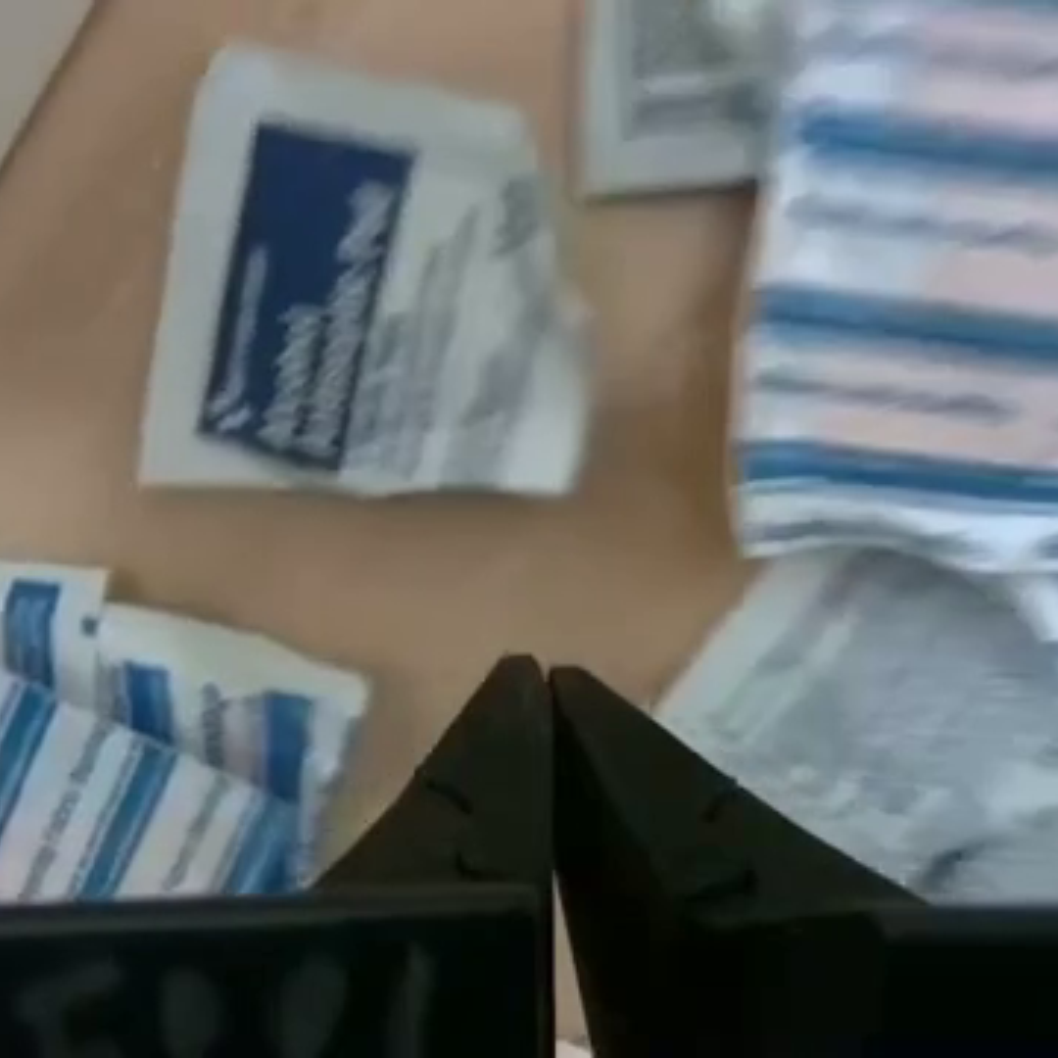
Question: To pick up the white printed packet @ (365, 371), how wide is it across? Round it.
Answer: about 0.05 m

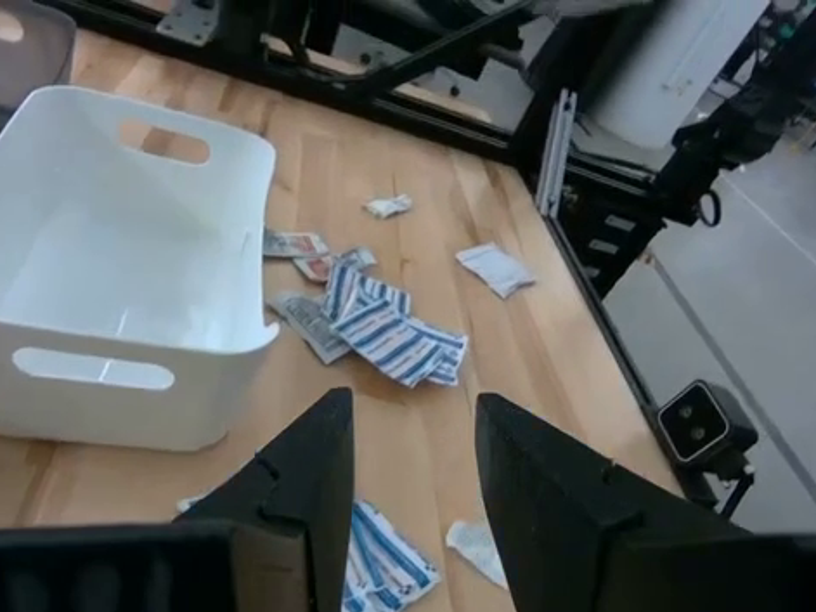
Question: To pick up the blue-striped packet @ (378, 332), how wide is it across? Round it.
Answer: about 0.07 m

